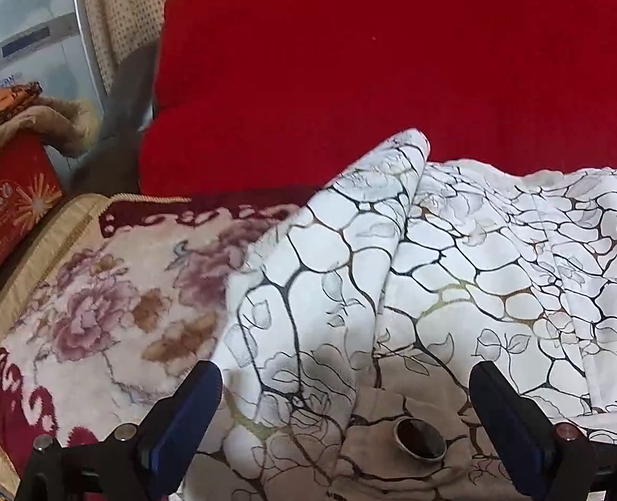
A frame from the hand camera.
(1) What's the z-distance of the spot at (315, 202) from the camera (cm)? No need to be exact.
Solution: 20 cm
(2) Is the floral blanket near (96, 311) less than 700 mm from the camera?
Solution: Yes
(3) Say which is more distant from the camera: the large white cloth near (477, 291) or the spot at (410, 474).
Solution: The large white cloth near (477, 291)
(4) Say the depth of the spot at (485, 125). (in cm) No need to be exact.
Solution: 36 cm
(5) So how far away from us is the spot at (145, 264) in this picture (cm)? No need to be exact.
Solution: 36 cm
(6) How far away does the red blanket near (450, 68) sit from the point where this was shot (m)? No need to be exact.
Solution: 0.37 m
